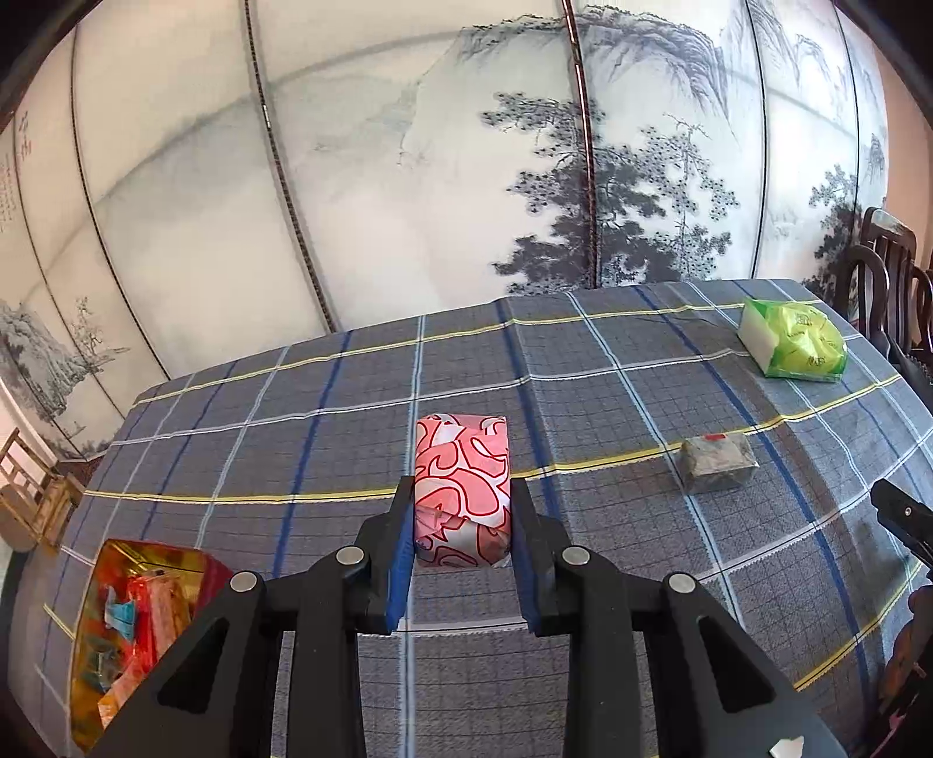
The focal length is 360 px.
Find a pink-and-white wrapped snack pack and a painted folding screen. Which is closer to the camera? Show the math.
Pink-and-white wrapped snack pack: pixel (462, 467), depth ≈ 10.7 cm
Painted folding screen: pixel (409, 175), depth ≈ 48.0 cm
Compare the depths: 10.7 < 48.0
Closer to the camera: pink-and-white wrapped snack pack
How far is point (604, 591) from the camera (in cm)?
6.0
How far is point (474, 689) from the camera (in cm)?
15.3
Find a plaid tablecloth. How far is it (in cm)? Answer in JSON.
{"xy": [292, 409], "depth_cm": 37.2}
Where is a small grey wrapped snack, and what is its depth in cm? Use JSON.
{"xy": [721, 461], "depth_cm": 20.7}
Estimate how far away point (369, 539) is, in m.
0.08
